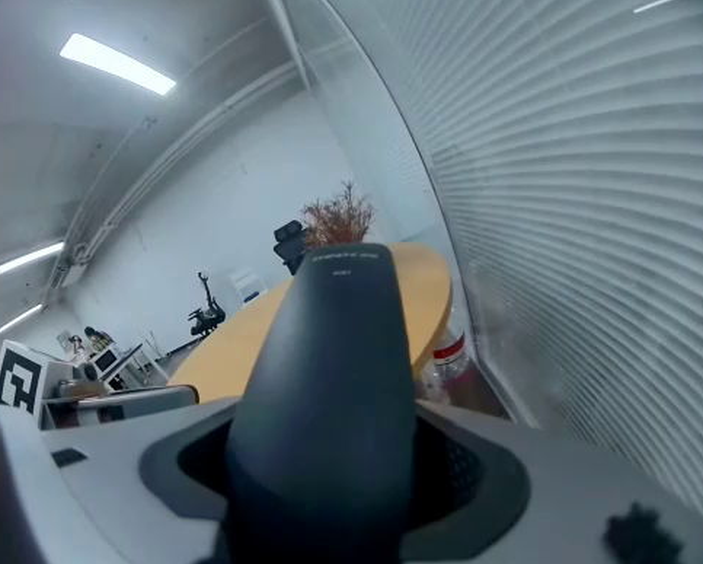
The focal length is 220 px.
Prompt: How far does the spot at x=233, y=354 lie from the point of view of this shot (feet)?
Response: 1.8

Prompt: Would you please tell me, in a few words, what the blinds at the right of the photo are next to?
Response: Next to a glass panel

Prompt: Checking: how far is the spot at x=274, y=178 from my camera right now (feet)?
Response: 9.0

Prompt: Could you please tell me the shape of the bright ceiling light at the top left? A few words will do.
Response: A long rectangle

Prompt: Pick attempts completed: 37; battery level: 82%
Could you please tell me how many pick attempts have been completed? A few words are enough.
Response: 37 pick attempts

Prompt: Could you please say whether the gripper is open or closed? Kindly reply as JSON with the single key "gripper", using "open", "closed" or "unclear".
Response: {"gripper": "unclear"}

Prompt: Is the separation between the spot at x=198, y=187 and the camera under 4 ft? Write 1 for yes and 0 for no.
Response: 0

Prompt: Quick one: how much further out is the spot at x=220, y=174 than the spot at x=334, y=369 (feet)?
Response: 8.5

